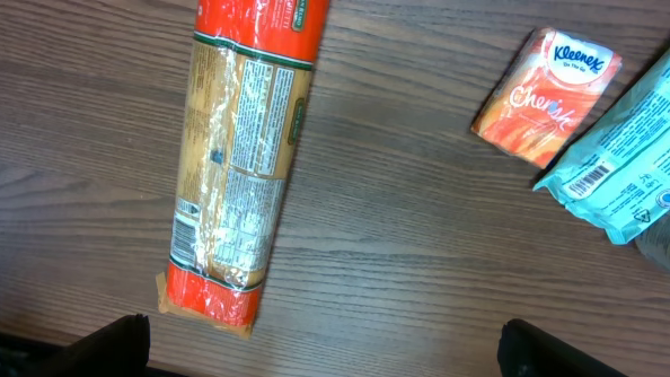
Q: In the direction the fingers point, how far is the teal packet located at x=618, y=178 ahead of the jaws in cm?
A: 15.3 cm.
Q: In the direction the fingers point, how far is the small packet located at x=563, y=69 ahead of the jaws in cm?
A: 15.8 cm.
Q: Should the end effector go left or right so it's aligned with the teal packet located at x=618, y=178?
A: Right.
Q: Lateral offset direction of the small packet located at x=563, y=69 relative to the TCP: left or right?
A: Right.
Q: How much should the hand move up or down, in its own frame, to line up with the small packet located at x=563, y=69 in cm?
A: Up 5.3 cm.
